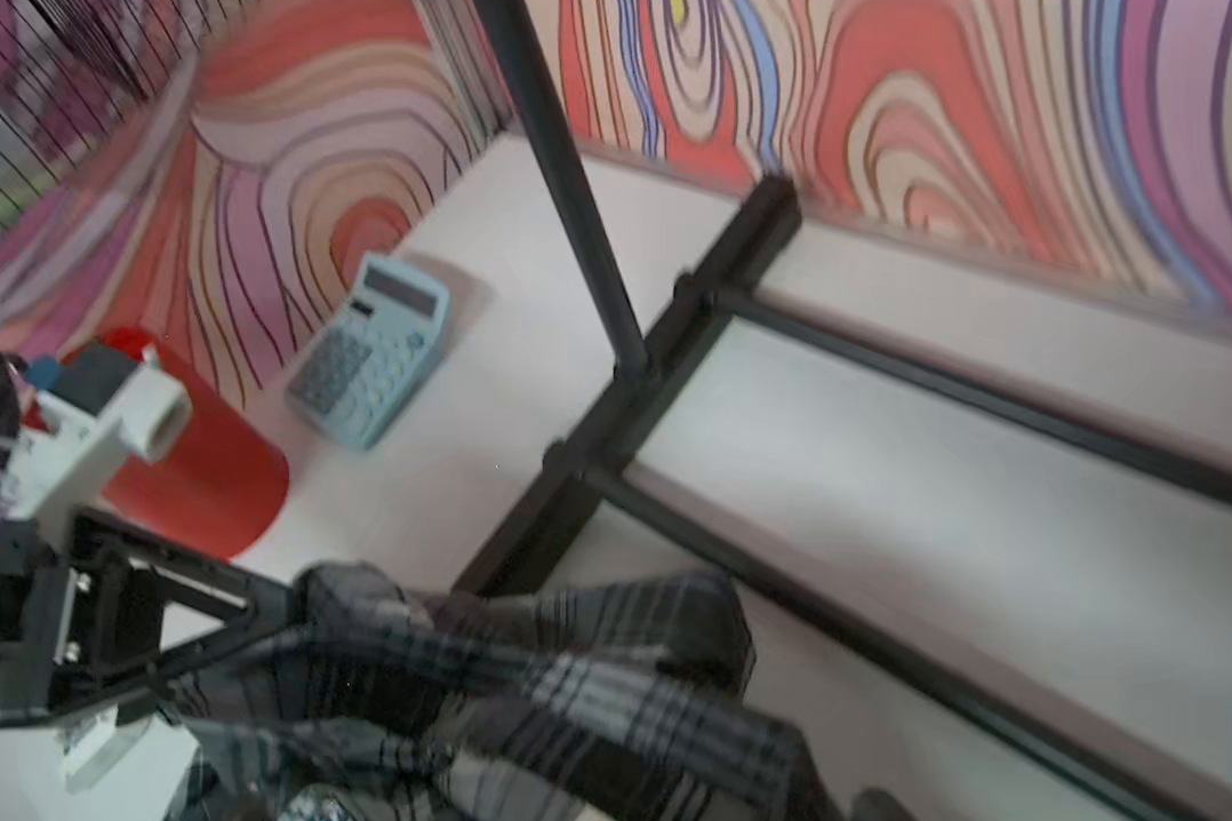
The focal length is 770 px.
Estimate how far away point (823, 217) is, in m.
0.617
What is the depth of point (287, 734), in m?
0.261
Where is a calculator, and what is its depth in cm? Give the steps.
Location: (374, 348)
Edge pixels: (323, 434), (425, 272)
Size in the image = sqrt((425 - 323)^2 + (434 - 272)^2) = 191 px
Physical size: about 15.2 cm
Depth = focal length * physical size / size in the image = 770 * 15.2 / 191 = 61.3 cm
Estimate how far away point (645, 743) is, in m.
0.277
